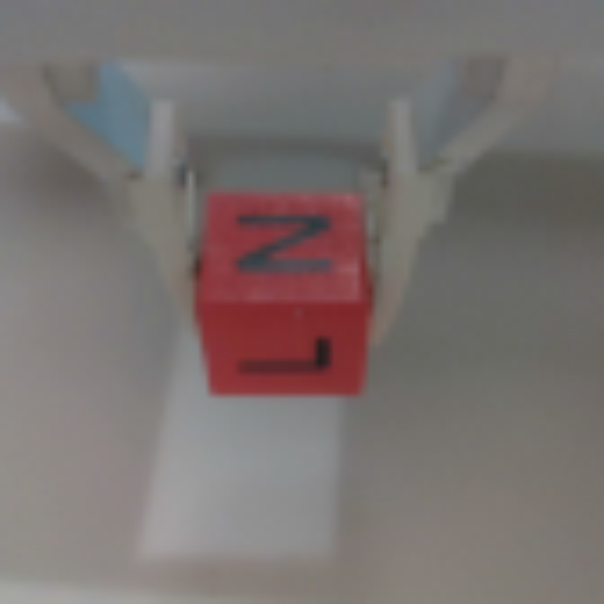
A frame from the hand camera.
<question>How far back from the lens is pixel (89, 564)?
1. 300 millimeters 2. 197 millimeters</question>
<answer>2.</answer>
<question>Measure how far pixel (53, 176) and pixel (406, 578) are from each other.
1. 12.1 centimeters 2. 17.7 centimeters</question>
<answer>2.</answer>
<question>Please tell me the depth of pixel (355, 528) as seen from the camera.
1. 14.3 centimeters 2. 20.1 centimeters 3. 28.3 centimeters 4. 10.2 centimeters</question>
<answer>2.</answer>
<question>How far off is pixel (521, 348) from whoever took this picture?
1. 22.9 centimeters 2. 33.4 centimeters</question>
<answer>1.</answer>
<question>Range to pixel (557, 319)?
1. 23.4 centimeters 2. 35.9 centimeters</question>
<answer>1.</answer>
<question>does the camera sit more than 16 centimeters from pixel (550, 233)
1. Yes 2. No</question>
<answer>1.</answer>
